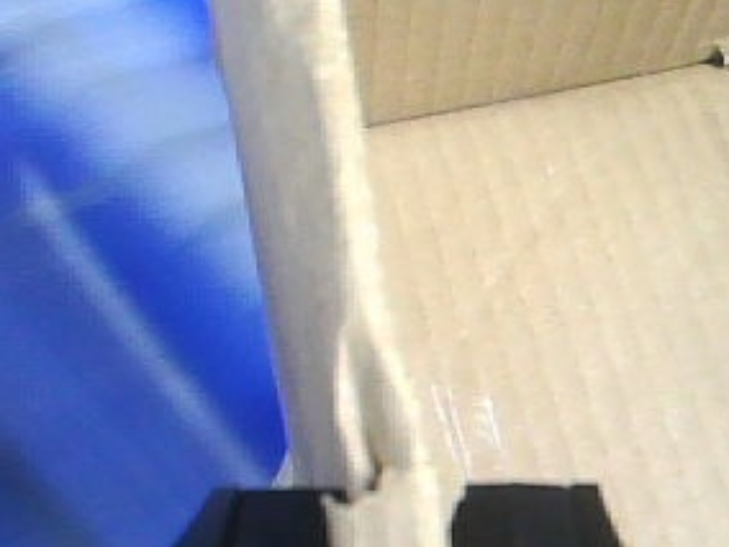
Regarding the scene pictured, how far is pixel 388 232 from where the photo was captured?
313mm

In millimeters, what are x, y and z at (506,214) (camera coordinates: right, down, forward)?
(36, -15, 319)

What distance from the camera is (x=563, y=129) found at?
33.0cm

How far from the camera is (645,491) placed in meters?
0.29

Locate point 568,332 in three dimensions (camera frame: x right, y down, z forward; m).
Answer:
(0.049, 0.014, 0.305)

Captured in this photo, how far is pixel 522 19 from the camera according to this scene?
299 millimetres

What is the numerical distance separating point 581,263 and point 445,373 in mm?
46

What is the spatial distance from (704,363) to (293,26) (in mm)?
219

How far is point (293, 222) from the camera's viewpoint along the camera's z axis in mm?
114

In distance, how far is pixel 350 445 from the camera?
94 millimetres

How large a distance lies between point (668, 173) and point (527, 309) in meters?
0.06

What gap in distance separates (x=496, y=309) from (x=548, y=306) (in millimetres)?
13

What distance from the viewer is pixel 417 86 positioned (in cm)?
31.4

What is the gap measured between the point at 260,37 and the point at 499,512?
46 mm

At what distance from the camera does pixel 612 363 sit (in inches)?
11.89

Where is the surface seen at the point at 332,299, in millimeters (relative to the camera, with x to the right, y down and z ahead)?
(-3, 2, 102)

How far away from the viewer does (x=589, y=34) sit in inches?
12.29
